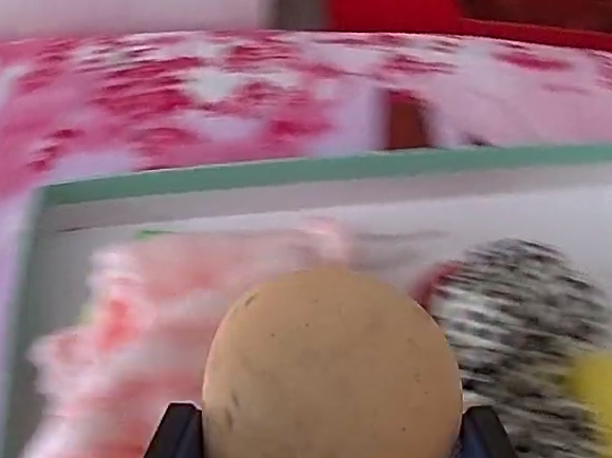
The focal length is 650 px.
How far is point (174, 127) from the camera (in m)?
0.331
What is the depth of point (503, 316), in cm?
19.9
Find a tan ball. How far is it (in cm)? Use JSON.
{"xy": [332, 398], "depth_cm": 11.1}
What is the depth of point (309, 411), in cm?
11.1
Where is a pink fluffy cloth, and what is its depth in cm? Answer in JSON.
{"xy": [109, 374], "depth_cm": 17.8}
